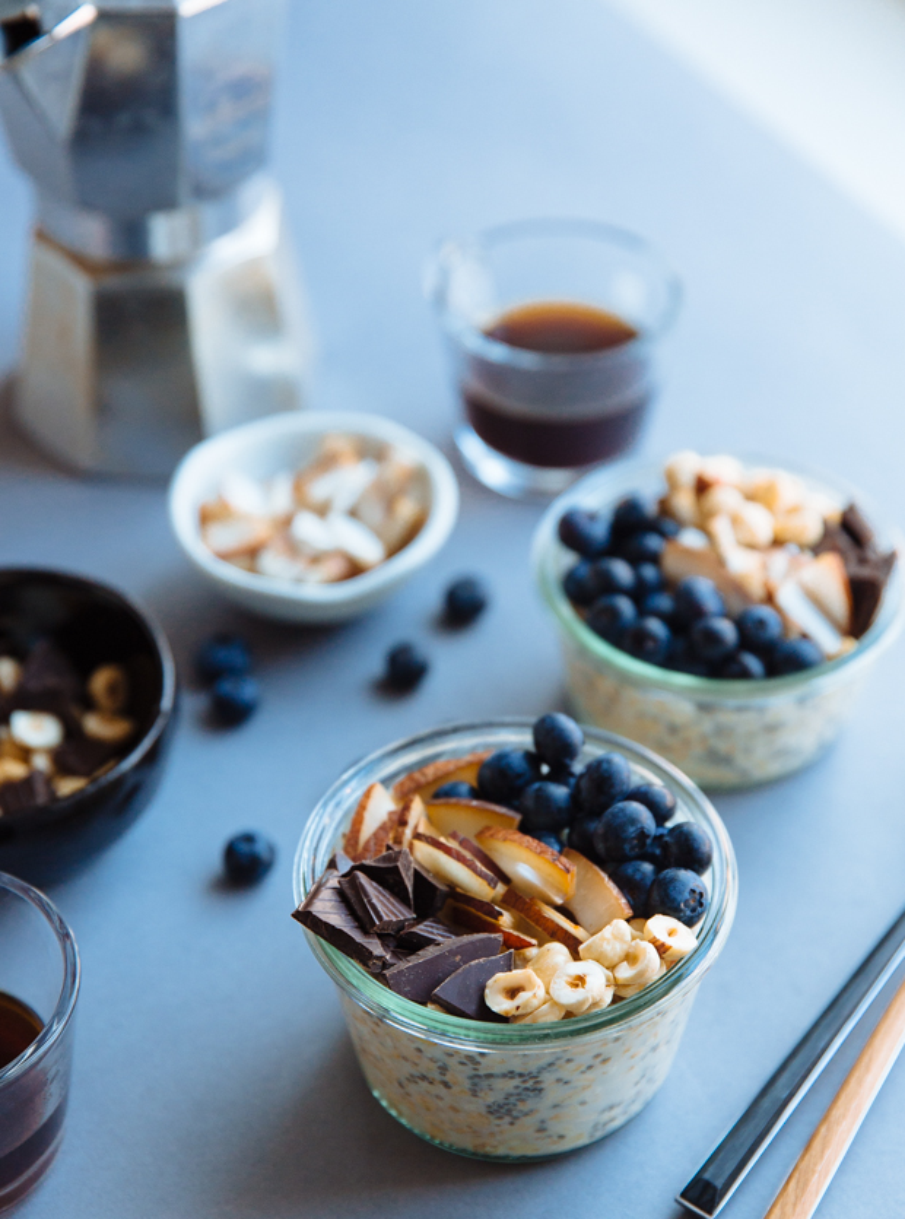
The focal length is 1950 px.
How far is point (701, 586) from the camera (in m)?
0.56
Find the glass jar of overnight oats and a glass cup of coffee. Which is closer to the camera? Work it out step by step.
Glass jar of overnight oats: pixel (513, 1057), depth ≈ 43.9 cm
Glass cup of coffee: pixel (551, 348), depth ≈ 66.7 cm
Compare the depths: 43.9 < 66.7
Closer: glass jar of overnight oats
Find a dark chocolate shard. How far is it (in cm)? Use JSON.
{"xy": [438, 965], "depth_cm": 44.3}
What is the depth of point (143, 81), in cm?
57.5
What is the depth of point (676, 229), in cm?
80.9
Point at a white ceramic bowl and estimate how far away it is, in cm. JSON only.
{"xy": [292, 454], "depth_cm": 66.3}
